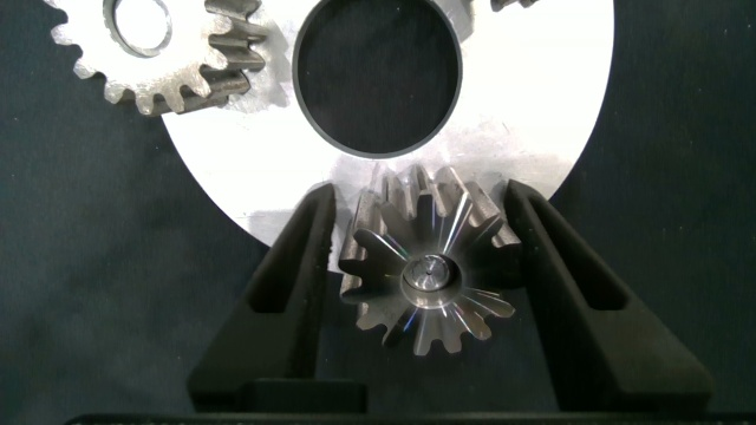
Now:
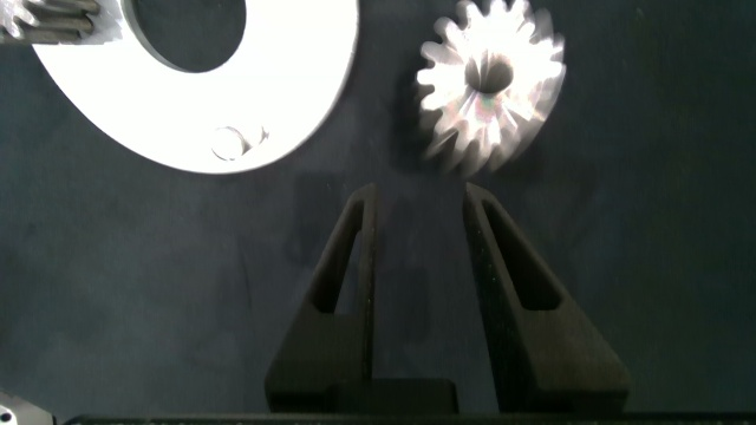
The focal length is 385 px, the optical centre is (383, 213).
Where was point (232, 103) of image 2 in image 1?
hidden
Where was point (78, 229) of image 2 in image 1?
[142, 312]
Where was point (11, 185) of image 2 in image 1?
[66, 251]
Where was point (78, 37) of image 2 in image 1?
[223, 101]
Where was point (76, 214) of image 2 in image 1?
[144, 295]
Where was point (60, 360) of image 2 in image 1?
out of view
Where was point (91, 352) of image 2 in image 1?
out of view
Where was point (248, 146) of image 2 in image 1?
hidden
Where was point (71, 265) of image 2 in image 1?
[120, 349]
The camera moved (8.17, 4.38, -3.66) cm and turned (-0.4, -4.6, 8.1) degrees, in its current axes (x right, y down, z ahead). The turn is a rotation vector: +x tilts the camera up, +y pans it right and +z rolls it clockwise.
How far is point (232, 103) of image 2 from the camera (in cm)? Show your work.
Same point in image 1: hidden, so can't triangulate
Depth ≈ 16.5 cm
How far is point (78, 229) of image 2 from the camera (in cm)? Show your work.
Same point in image 1: (142, 312)
Lens distortion: small
Corrected for the turn = (142, 312) rotated by (0.4, 4.6, -8.1) degrees = (198, 334)
Shift in x = 198 - 78 = 120 px
Pixels from centre = 198 - 383 = -185 px
Depth = (focal length × move right - pixels from centre × move ahead) / shift = (385 × 8.17 - (-185) × (-3.66)) / 120 = (3145.45 - 677.1) / 120 = 2468.35 / 120 = 20.6 cm
